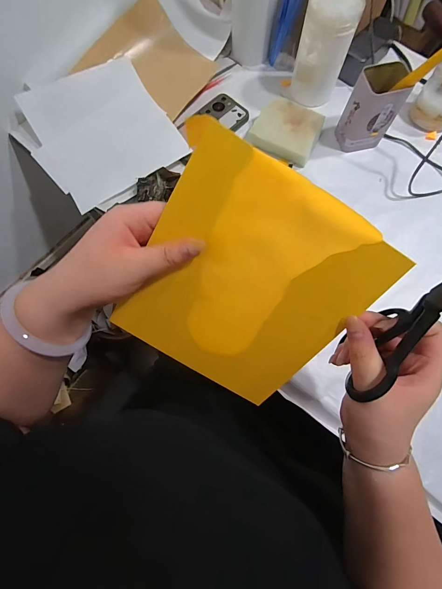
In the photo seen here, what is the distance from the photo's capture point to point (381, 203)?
0.509 metres

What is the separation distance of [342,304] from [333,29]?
46.6 centimetres

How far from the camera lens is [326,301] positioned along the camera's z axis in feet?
0.830

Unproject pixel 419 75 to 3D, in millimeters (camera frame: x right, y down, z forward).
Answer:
(288, -318, 426)

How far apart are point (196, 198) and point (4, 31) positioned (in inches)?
21.95

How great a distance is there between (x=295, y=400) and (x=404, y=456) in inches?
7.27

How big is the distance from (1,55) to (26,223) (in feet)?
1.090

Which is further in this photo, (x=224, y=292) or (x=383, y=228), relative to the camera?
(x=383, y=228)

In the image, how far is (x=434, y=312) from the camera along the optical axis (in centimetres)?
22.0

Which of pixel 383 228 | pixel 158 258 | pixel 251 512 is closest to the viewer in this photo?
pixel 158 258

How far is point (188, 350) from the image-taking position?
31.5cm

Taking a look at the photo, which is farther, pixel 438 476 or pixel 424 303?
pixel 438 476

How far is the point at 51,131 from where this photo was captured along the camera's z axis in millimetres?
546

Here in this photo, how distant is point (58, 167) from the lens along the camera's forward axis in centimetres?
57.1

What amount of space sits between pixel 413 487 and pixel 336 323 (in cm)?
17.1

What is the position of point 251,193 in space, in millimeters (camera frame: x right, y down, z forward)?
(23, -76, 220)

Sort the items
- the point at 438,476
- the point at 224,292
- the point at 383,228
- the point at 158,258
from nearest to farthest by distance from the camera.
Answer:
the point at 158,258 < the point at 224,292 < the point at 438,476 < the point at 383,228

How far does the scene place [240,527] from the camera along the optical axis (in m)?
0.333

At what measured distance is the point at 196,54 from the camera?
1.890ft

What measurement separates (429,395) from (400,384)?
0.026 metres

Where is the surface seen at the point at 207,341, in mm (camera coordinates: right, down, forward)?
(-14, 47, 292)

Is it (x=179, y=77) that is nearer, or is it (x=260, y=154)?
(x=260, y=154)

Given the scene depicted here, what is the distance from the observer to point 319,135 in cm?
53.9
